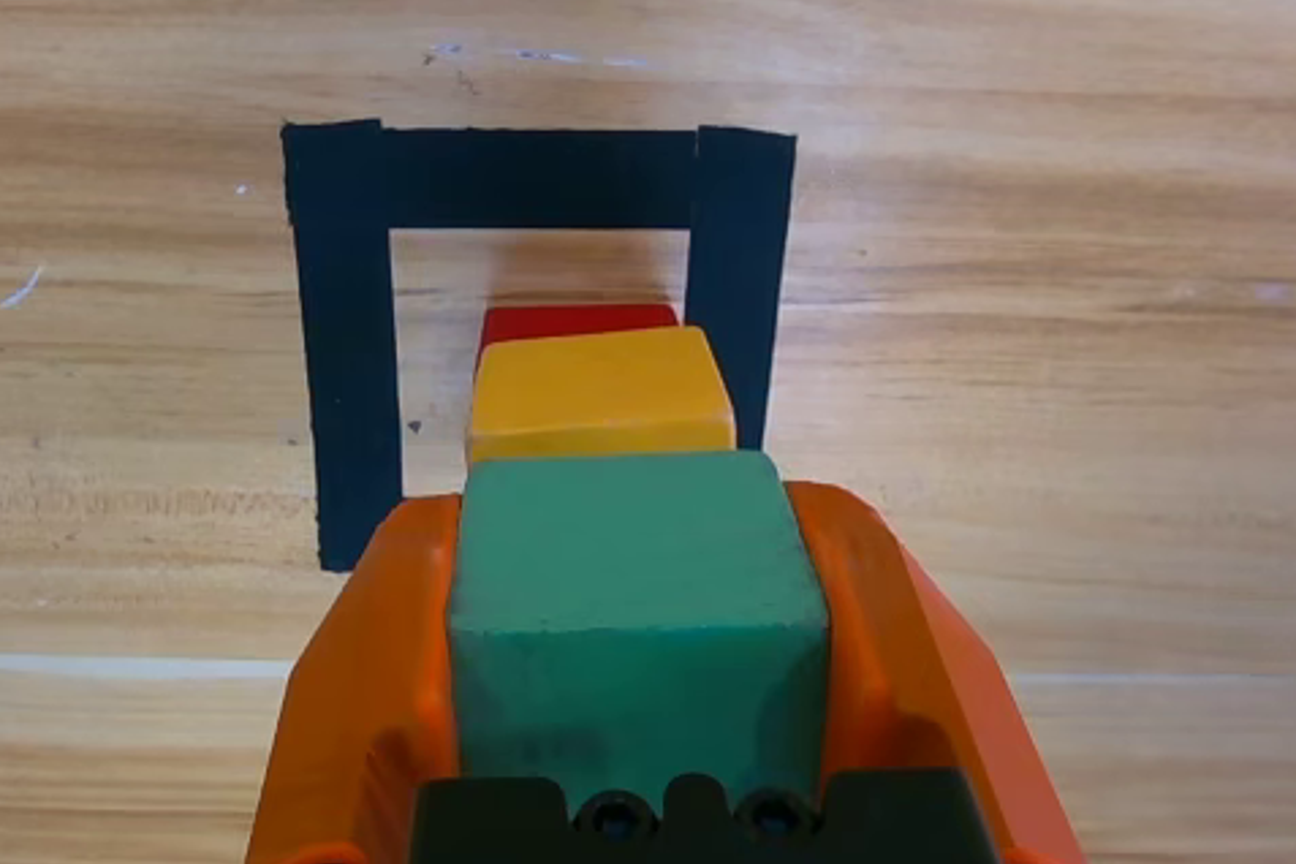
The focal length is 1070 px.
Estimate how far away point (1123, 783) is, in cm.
28.6
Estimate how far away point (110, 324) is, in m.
0.231
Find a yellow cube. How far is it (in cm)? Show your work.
Position in the image: (623, 392)
Edges: (473, 400), (723, 386)
Size in pixels = sqrt((723 - 473)**2 + (400 - 386)**2) = 250 px
True size ~ 3.7 cm
Depth = focal length * true size / size in pixels = 1070 * 3.7 / 250 = 15.8 cm
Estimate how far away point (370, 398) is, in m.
0.238
